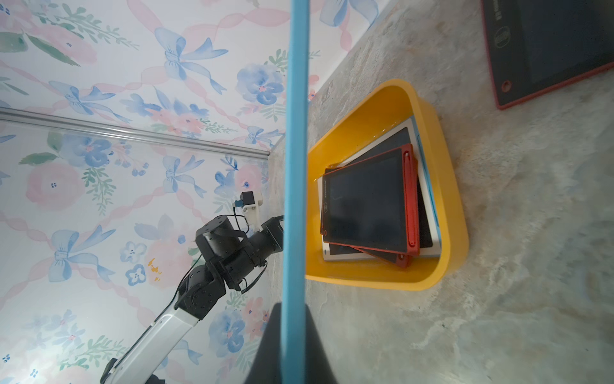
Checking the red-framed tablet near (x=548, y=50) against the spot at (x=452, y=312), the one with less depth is the red-framed tablet near (x=548, y=50).
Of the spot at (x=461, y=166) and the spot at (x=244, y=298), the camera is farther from the spot at (x=244, y=298).
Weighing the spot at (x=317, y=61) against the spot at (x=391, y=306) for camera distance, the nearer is the spot at (x=391, y=306).
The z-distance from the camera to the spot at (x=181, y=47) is 20.7 in.
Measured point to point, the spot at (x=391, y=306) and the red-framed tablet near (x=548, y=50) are 14.3 in apart.
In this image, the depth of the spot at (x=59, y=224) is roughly 28.7 in.
